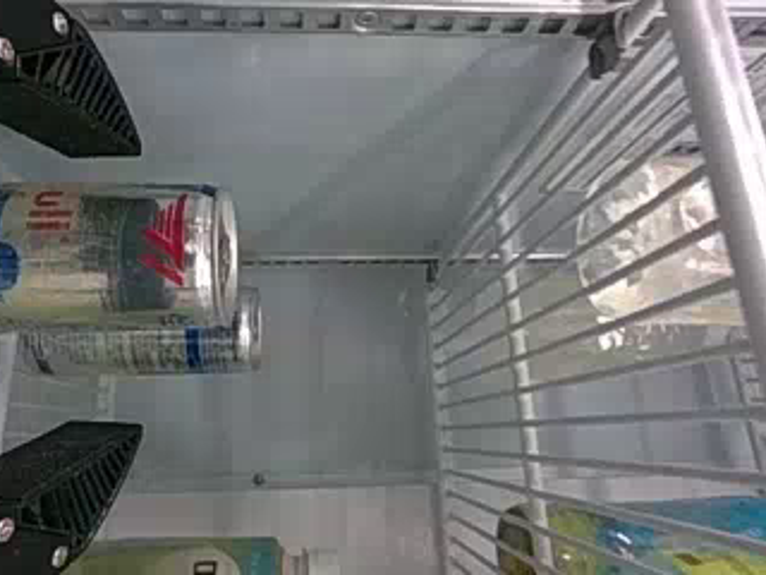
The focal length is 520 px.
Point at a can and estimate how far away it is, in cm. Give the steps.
Location: (25, 257)
Edges: (63, 185), (63, 329)
Apparent size = 329 − 185 = 144 px
Actual size ≈ 4.8 cm
Distance from the camera = focal length × actual size ÷ apparent size = 520 × 4.8 ÷ 144 = 17.3 cm
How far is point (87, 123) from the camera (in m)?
0.15
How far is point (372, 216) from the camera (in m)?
0.37
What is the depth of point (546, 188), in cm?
27.0
